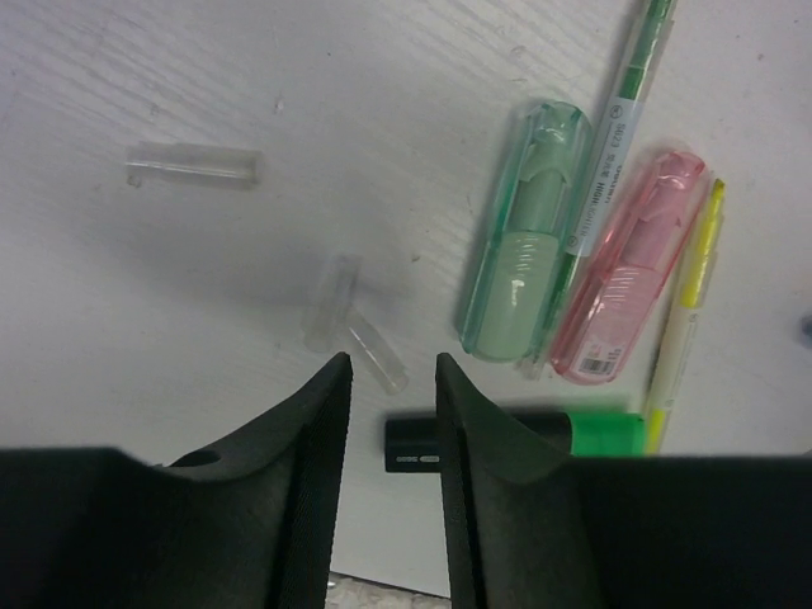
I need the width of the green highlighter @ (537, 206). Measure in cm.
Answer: 2.3
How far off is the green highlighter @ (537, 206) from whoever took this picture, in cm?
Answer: 14.8
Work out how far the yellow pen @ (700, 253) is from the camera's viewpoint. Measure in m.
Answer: 0.170
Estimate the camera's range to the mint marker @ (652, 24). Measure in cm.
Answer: 13.4
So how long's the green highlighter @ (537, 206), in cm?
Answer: 8.4
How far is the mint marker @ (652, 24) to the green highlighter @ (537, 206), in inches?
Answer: 2.2
